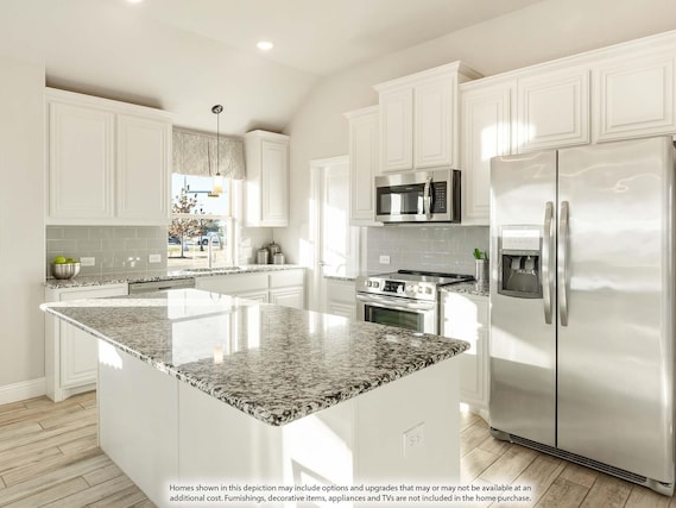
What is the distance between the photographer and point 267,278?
5212mm

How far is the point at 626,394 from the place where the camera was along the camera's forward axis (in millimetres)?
2502

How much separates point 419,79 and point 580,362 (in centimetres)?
247

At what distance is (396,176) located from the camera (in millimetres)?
4052

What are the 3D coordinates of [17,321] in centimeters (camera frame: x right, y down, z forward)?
(-249, 53, 389)

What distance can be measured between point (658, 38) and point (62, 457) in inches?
166

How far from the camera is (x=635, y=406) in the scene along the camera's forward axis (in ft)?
8.15

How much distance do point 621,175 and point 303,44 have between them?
10.2ft

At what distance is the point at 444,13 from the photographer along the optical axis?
154 inches

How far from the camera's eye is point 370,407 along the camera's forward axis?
1.46m

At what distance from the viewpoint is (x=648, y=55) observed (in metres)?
2.82

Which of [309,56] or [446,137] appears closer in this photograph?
[446,137]

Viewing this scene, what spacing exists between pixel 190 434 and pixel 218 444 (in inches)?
8.2

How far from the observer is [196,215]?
5440 millimetres

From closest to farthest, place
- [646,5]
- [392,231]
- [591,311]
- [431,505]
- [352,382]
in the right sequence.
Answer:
1. [352,382]
2. [431,505]
3. [591,311]
4. [646,5]
5. [392,231]

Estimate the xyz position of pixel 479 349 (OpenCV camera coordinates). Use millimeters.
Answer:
(986, 663, 3407)

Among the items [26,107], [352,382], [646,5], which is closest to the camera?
[352,382]

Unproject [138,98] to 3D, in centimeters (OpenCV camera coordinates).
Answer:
(-185, -144, 461)

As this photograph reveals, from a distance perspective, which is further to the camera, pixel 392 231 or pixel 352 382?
pixel 392 231

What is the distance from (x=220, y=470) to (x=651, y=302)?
215 centimetres

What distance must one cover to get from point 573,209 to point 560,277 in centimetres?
38

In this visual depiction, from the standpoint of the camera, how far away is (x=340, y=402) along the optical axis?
4.37ft

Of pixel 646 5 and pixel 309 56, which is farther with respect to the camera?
pixel 309 56
